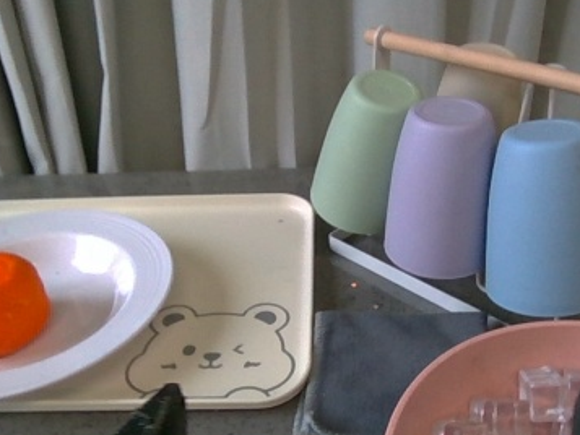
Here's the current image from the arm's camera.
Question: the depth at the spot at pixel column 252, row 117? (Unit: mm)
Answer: 665

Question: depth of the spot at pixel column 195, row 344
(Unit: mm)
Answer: 458

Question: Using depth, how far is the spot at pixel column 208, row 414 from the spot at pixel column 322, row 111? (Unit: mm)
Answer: 375

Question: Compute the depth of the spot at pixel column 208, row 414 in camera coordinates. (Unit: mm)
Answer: 402

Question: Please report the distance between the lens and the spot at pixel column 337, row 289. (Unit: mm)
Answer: 505

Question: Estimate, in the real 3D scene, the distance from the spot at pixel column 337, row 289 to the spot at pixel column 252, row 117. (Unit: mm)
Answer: 236

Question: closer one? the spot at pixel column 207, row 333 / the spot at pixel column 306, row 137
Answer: spot at pixel column 207, row 333

